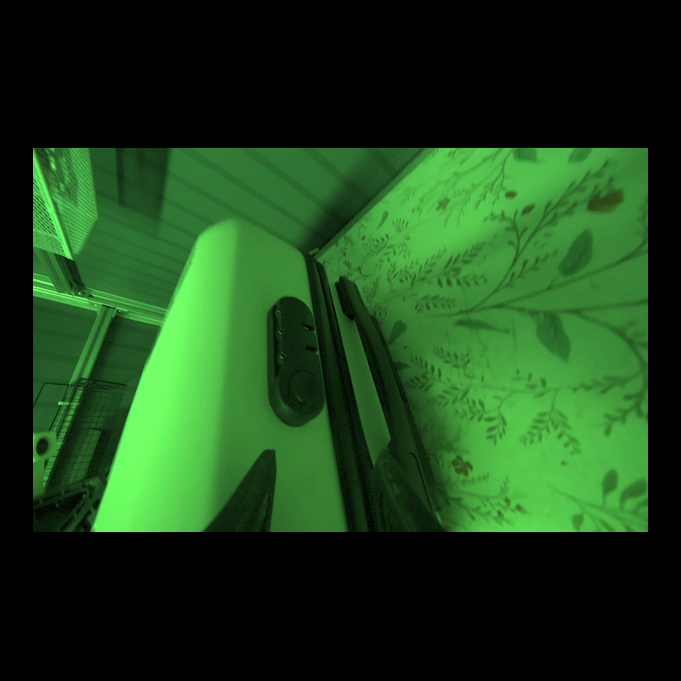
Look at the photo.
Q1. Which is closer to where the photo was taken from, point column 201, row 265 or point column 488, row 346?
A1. point column 201, row 265

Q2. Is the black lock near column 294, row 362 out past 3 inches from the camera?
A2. Yes

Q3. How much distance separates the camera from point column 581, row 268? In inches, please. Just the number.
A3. 6.4

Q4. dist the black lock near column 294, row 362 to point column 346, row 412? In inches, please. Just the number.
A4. 1.8

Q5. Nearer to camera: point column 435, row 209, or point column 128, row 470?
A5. point column 128, row 470

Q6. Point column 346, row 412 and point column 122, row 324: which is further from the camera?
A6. point column 122, row 324

